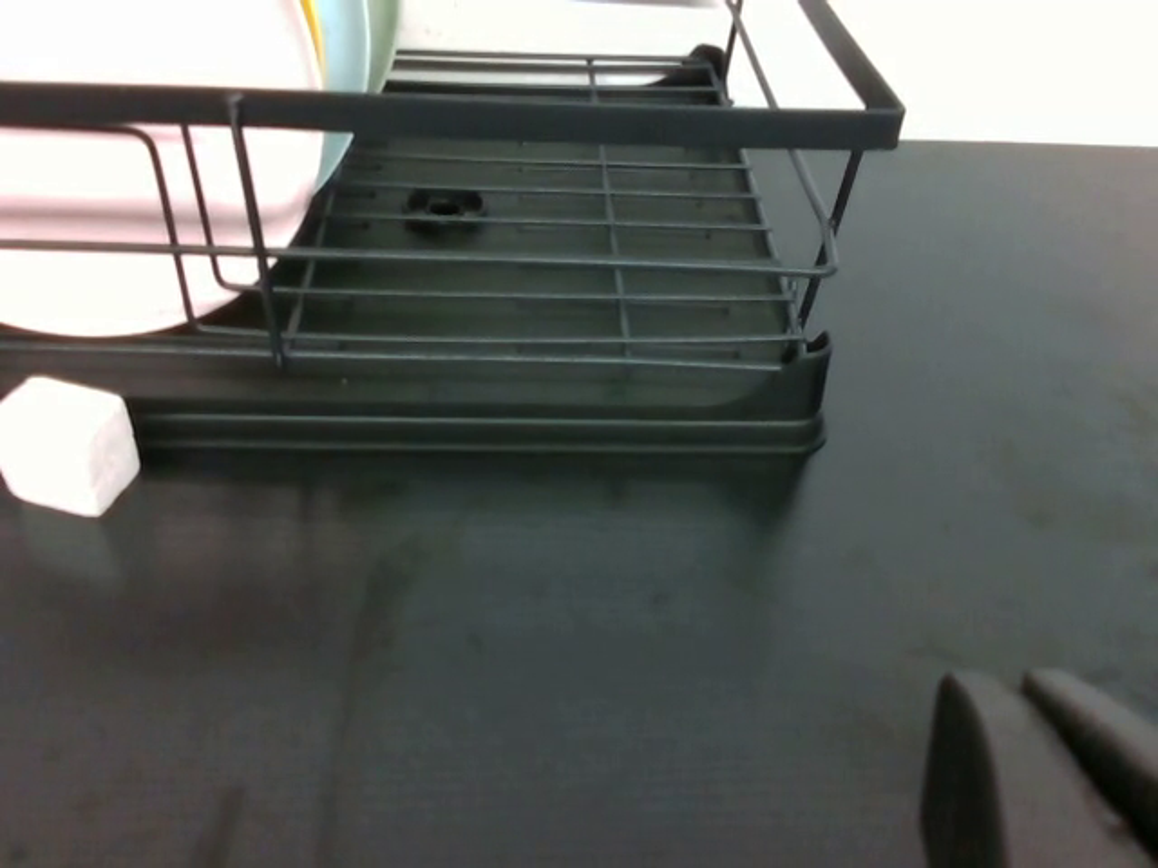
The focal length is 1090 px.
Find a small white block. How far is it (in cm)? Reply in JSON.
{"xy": [69, 460], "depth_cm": 36.3}
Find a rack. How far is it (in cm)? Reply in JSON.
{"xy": [529, 266], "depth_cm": 49.4}
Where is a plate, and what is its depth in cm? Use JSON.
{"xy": [69, 185], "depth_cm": 42.9}
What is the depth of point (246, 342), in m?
0.433
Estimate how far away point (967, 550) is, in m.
0.397
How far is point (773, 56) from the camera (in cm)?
66.7
